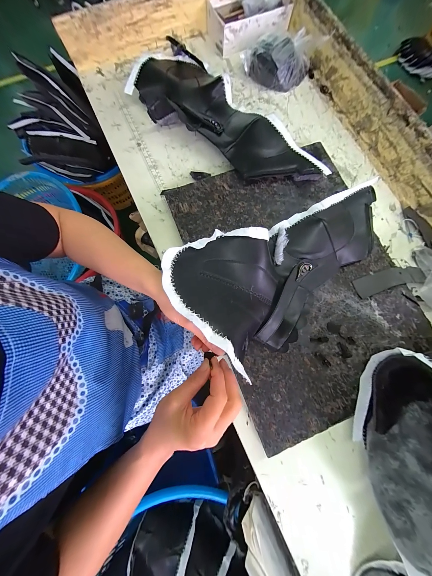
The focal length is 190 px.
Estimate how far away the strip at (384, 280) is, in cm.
34.5
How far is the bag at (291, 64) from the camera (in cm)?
43.7
